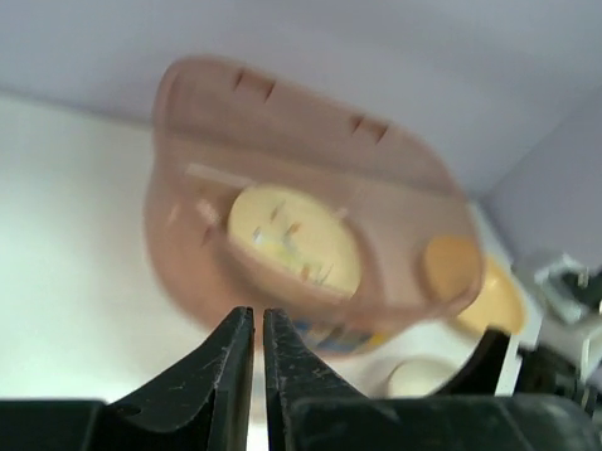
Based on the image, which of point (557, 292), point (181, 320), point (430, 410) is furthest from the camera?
point (181, 320)

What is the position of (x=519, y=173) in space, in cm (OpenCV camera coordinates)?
(42.5, -10.0, 98.9)

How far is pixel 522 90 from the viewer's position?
835mm

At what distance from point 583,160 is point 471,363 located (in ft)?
2.251

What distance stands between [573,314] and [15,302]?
448mm

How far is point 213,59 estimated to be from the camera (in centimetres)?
58.4

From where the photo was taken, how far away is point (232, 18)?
61.2 centimetres

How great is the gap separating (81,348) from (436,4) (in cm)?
60.1

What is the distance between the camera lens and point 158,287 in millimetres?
526

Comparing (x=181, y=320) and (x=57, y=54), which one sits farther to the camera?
(x=57, y=54)

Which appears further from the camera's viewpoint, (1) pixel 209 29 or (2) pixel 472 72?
(2) pixel 472 72

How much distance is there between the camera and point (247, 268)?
0.420m

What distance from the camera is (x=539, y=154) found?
0.956m

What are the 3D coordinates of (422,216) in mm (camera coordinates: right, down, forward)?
(169, -12, 699)

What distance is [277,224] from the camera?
678 millimetres

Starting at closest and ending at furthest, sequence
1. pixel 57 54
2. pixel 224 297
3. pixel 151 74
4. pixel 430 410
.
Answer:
pixel 430 410
pixel 224 297
pixel 57 54
pixel 151 74

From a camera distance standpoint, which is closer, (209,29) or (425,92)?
(209,29)

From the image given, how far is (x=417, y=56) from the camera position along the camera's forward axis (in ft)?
2.389

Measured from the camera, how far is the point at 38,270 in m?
0.471

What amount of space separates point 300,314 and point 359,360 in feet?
0.591

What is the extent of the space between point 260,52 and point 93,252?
335 millimetres

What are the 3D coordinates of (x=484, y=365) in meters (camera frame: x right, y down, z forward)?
(0.124, 0.095, 0.332)

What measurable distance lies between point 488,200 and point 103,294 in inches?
32.07
